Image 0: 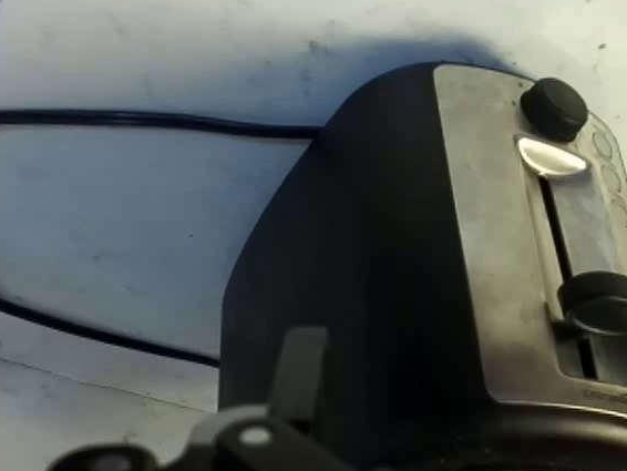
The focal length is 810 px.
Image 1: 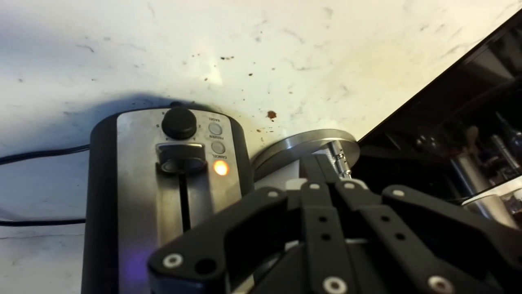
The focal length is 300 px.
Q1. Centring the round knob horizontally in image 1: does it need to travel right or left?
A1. right

